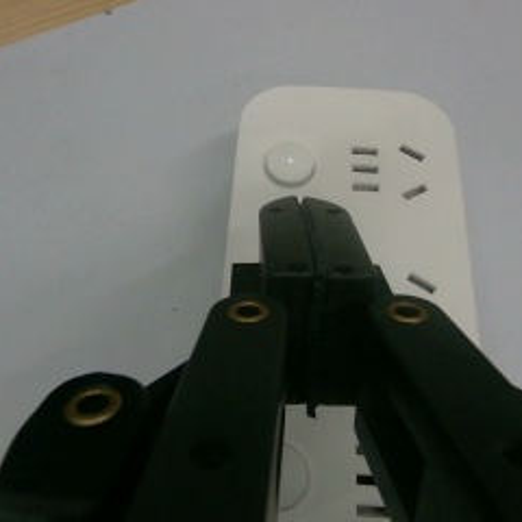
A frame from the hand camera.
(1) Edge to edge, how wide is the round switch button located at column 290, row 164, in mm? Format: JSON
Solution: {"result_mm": 14}
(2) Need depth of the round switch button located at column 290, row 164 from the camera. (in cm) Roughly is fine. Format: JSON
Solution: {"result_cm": 14}
